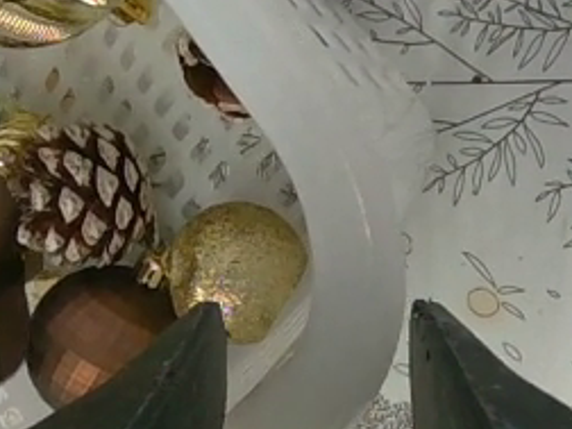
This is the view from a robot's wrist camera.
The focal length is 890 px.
Turning the photo upside down by spinning it 180 degrees, on which side would the pine cone seen at column 80, row 184 appear, left or right?
A. left B. right
B
Would the pine cone seen at column 80, row 184 survive a crop that discards the right half of the image?
A. no B. yes
B
